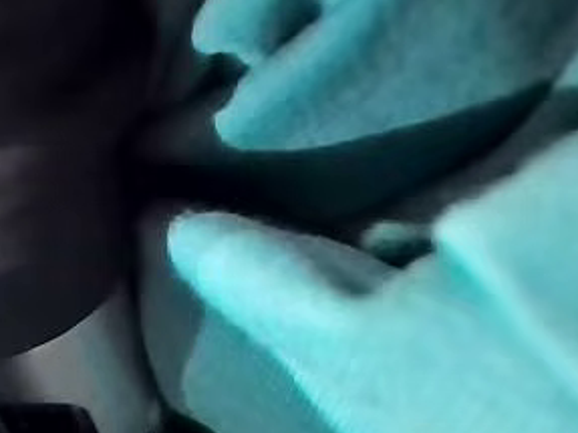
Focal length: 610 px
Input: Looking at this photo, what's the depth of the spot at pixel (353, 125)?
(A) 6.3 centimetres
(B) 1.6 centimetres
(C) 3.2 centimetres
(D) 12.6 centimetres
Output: A
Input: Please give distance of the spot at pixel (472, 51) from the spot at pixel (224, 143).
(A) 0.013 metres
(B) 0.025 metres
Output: B
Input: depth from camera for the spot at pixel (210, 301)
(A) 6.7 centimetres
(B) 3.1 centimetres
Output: A
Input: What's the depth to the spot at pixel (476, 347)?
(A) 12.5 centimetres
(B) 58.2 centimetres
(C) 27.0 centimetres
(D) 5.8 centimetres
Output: D
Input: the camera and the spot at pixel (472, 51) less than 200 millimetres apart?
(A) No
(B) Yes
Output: B
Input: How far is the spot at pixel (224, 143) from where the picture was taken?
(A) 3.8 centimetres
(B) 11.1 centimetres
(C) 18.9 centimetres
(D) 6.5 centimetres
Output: D
